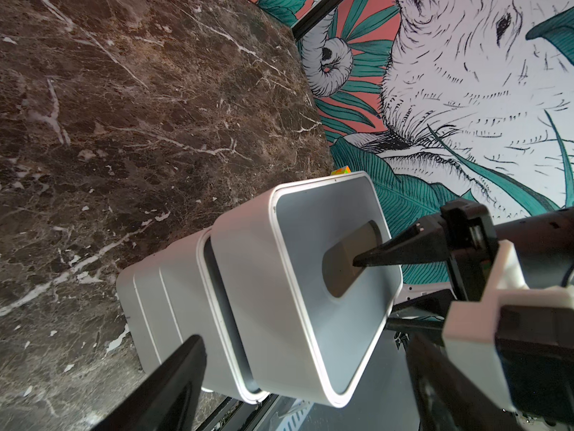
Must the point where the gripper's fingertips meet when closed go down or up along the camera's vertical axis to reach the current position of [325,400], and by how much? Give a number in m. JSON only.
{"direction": "down", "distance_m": 0.038}

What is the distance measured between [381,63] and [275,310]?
0.779 m

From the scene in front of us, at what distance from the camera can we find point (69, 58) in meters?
0.297

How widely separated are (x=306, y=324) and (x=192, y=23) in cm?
53.8

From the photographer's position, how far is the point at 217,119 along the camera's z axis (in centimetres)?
44.2

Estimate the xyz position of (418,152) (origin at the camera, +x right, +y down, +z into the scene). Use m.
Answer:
(0.383, -0.172, 0.670)

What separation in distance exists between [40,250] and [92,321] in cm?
8.0

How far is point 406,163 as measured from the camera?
27.42 inches

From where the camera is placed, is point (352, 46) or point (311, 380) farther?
point (352, 46)

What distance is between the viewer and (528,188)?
53.7 centimetres

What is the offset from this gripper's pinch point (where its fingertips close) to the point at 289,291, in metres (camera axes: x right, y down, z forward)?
(-0.005, -0.012, 0.028)

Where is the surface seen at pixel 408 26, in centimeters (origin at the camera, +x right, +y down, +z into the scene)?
(33.3, -48.4, 62.5)

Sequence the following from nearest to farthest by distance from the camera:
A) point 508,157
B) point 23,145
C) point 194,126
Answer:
point 23,145, point 194,126, point 508,157

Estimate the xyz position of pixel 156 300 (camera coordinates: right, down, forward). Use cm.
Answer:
(-11.1, 6.8, 21.9)

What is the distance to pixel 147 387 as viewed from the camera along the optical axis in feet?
0.239

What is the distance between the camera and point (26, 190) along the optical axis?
0.248 m

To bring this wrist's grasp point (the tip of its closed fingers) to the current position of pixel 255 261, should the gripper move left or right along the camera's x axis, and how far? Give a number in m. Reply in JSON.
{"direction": "left", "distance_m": 0.024}

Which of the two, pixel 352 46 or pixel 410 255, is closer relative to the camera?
pixel 410 255

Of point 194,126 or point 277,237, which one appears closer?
point 277,237

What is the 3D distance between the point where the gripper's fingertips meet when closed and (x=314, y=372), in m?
0.037

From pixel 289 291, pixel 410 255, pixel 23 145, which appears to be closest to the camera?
pixel 289 291

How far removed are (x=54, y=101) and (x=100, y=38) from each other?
112mm

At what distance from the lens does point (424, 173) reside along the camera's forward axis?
0.670 metres

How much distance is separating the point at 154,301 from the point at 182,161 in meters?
0.213

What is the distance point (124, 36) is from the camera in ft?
1.153

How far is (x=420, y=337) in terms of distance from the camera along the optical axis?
86 millimetres

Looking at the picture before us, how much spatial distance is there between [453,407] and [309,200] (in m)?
0.110
